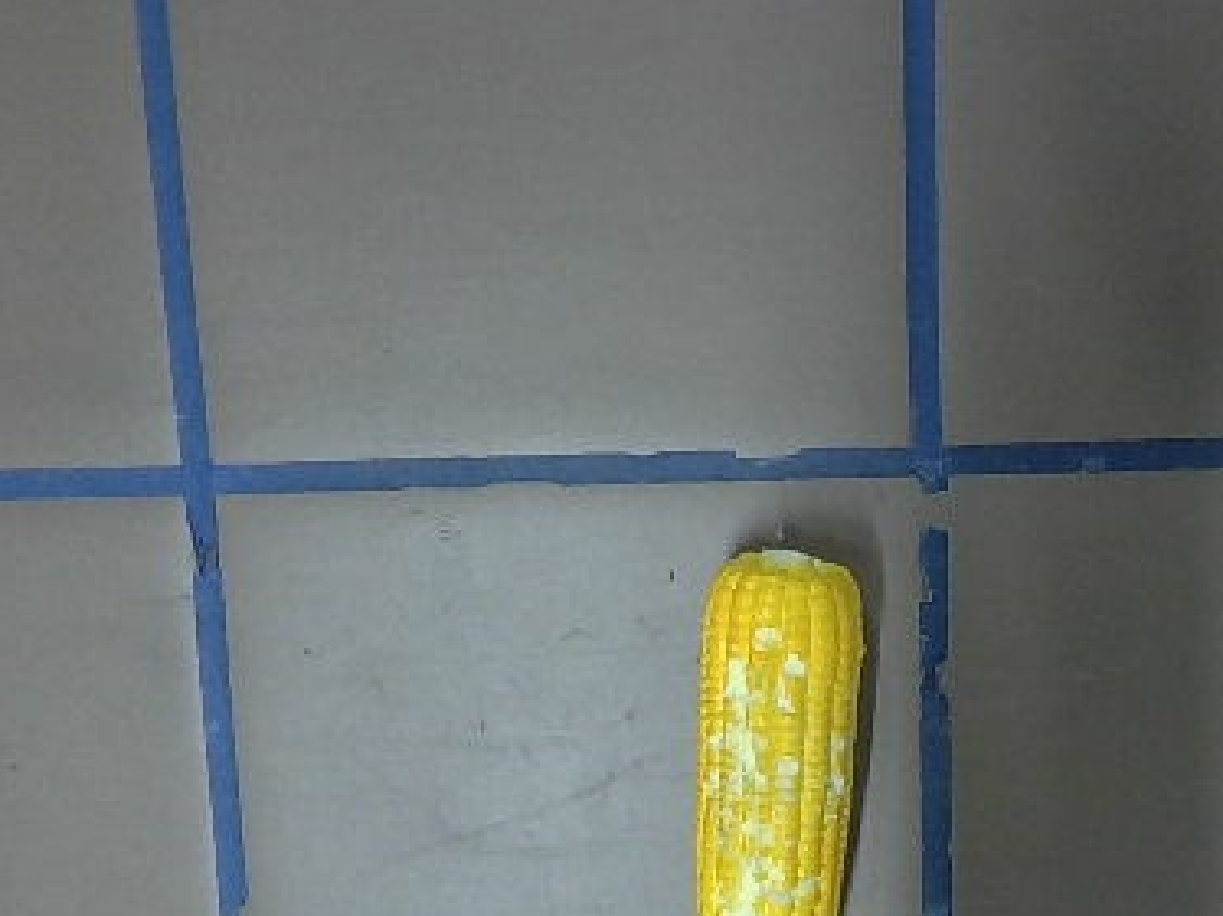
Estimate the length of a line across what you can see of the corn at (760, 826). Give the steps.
Physical size ≈ 4.6 cm
Endpoints: (697, 822), (847, 832)
Apparent size = √((847 - 697)² + (832 - 822)²) = 150 px
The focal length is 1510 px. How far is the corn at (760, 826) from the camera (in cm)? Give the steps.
Distance from the camera = focal length × physical size / apparent size = 1510 × 4.6 / 150 = 46.3 cm
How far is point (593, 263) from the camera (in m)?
0.473
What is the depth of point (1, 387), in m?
0.482
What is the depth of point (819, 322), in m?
0.475
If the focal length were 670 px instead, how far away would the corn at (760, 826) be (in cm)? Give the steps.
Distance from the camera = focal length × physical size / apparent size = 670 × 4.6 / 150 = 20.5 cm
